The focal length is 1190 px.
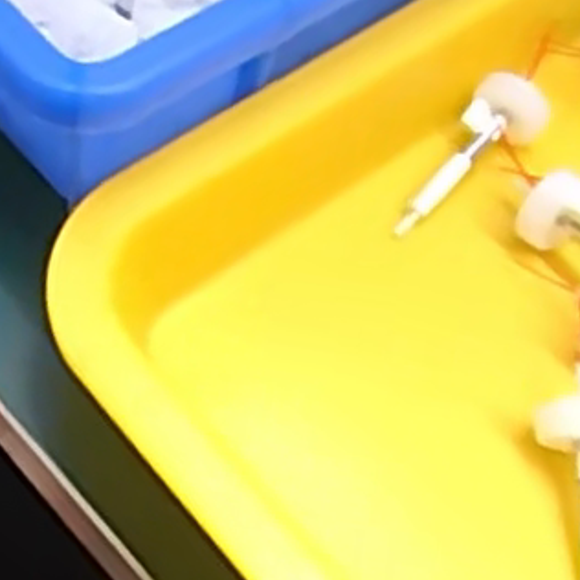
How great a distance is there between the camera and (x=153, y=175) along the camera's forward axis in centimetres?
27.6

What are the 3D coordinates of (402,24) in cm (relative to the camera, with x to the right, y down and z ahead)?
(3.0, -7.0, 31.6)

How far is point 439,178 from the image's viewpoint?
316mm

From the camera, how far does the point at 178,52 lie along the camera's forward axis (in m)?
0.259

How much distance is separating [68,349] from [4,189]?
70 millimetres

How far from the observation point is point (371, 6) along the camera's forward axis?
0.301 meters

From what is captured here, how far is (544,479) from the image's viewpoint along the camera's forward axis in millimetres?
287

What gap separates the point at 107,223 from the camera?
269mm

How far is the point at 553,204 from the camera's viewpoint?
12.19 inches

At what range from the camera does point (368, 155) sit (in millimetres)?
318

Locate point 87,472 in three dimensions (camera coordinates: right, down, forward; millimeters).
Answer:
(-45, 41, 266)

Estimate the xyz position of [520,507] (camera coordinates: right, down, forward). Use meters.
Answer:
(0.051, 0.049, 0.284)

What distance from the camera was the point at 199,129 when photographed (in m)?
0.283
